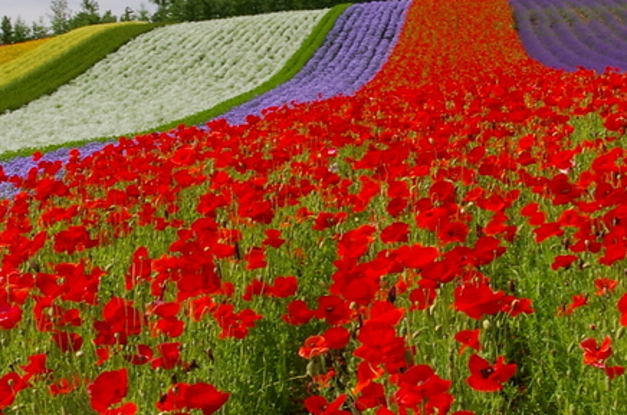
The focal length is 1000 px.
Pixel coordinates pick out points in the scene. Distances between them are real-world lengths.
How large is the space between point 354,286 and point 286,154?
14.9ft

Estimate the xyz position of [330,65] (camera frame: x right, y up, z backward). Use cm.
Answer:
(51, 425, -2973)

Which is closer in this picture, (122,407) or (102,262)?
(122,407)

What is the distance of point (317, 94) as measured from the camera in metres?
23.6

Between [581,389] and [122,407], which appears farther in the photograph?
[581,389]

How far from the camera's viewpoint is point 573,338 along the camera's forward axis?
14.1 feet

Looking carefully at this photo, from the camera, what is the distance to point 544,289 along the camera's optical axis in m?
5.10

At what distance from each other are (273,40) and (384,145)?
93.8 ft

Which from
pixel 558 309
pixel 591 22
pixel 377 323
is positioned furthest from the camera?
pixel 591 22

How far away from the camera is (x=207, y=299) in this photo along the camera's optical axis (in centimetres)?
417

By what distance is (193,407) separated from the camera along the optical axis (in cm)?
278

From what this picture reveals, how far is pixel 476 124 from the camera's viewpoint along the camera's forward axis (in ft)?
23.8

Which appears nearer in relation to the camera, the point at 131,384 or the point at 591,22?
the point at 131,384

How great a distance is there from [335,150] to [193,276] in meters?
4.13

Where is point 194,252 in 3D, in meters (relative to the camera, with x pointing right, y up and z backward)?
(-0.48, -0.18, -4.22)

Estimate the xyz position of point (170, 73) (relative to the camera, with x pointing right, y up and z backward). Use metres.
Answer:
(-4.55, 4.32, -32.61)

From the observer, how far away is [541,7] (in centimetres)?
3725

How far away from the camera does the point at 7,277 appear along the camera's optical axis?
463cm

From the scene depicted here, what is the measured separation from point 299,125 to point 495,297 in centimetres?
564

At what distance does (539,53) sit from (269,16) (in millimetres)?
17019

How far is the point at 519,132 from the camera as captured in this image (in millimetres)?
8160

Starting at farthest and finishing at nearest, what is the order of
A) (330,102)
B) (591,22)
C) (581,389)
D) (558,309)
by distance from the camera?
(591,22)
(330,102)
(558,309)
(581,389)

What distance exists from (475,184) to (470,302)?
3.11 m
